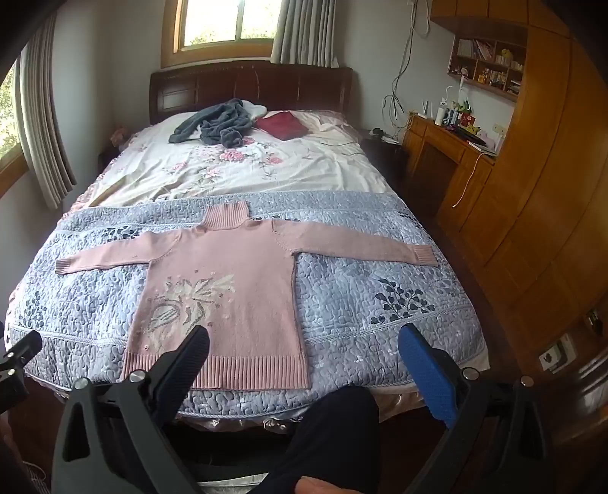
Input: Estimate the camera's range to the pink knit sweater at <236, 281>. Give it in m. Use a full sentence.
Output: The camera depth at the pink knit sweater at <236, 281> is 0.61 meters.
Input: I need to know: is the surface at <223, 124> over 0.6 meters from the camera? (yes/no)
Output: yes
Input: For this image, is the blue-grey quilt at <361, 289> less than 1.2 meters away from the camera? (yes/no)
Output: yes
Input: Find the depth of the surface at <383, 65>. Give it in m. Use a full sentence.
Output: The surface at <383, 65> sits 1.59 meters from the camera.
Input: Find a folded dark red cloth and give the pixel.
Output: <282, 125>
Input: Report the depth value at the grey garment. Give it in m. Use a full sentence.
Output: The grey garment appears at a camera distance of 1.30 meters.
